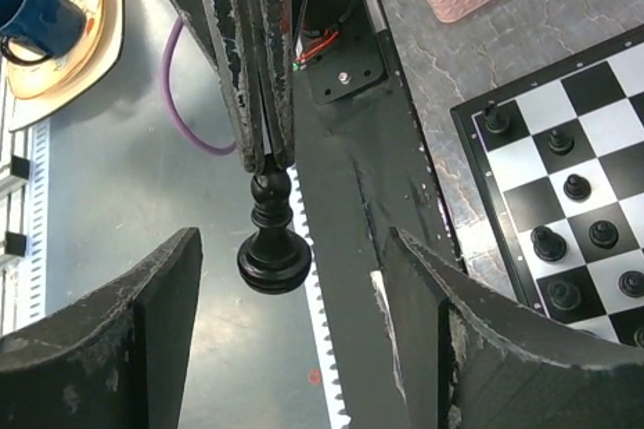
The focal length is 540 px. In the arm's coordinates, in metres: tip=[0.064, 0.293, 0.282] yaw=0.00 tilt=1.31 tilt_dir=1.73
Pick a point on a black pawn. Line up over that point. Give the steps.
Black pawn: pixel (551, 247)
Going straight down, the gripper lands at: (300, 243)
Error right in the picture ≈ 0.046 m
Error up in the picture ≈ 0.041 m
Picture right, in the arm's axes = (cos(yaw), sin(yaw)) = (cos(0.00), sin(0.00)) = (1.000, 0.000)
Picture up, in the arm's axes = (-sin(yaw), cos(yaw)) = (0.000, 1.000)
Move = error right · picture right + error up · picture up = 0.046 · (1.000, 0.000) + 0.041 · (0.000, 1.000) = (0.046, 0.041) m
Target = tip + move = (0.064, 0.293) + (0.046, 0.041) = (0.110, 0.334) m
Distance to move = √(0.046² + 0.041²) = 0.062 m
Lined up before moving (within 0.02 m)? 0.062 ≥ 0.02, so no
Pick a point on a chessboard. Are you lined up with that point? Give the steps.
Chessboard: pixel (607, 157)
Going straight down, the gripper lands at: (300, 243)
Error right in the picture ≈ 0.087 m
Error up in the picture ≈ 0.098 m
Picture right, in the arm's axes = (cos(yaw), sin(yaw)) = (cos(0.00), sin(0.00)) = (1.000, 0.000)
Picture up, in the arm's axes = (-sin(yaw), cos(yaw)) = (0.000, 1.000)
Move = error right · picture right + error up · picture up = 0.087 · (1.000, 0.000) + 0.098 · (0.000, 1.000) = (0.087, 0.098) m
Target = tip + move = (0.064, 0.293) + (0.087, 0.098) = (0.151, 0.391) m
Distance to move = √(0.087² + 0.098²) = 0.131 m
Lined up (within 0.02 m)? 0.131 ≥ 0.02, so no
